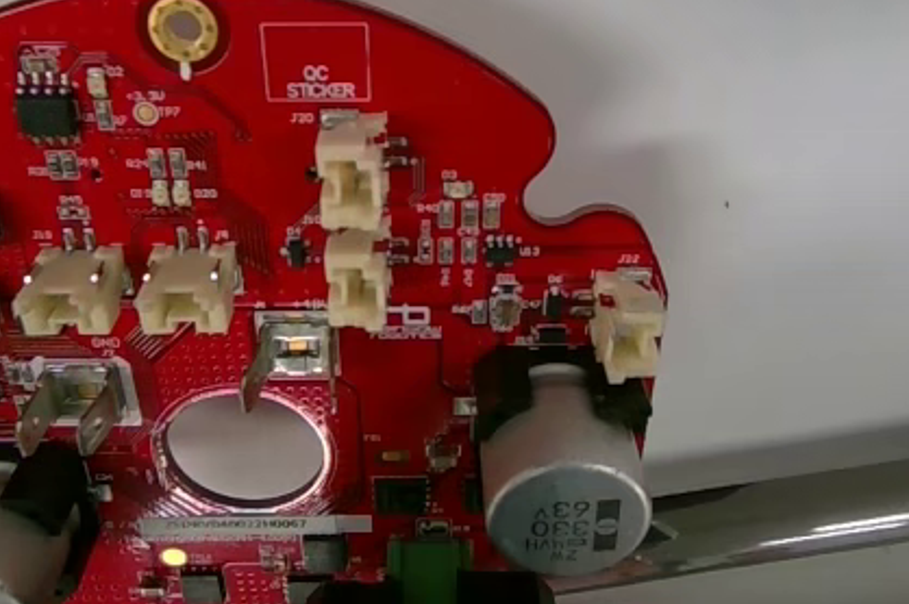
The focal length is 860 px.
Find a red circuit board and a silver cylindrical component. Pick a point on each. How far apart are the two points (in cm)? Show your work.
Red circuit board: at (459, 153), depth ≈ 8.5 cm
Silver cylindrical component: at (553, 487), depth ≈ 8.8 cm
Gap in the image plane ≈ 3.6 cm
Depth gap = 8.8 - 8.5 = 0.3 cm
Total distance = √(gap in the image plane² + depth gap²) = √(3.6² + 0.3²) = 3.6 cm
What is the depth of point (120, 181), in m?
0.085
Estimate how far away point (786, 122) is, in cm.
9.8
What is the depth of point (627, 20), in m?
0.091
